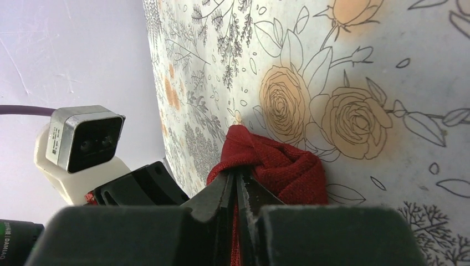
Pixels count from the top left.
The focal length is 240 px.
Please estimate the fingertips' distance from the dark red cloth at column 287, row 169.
1.9 inches
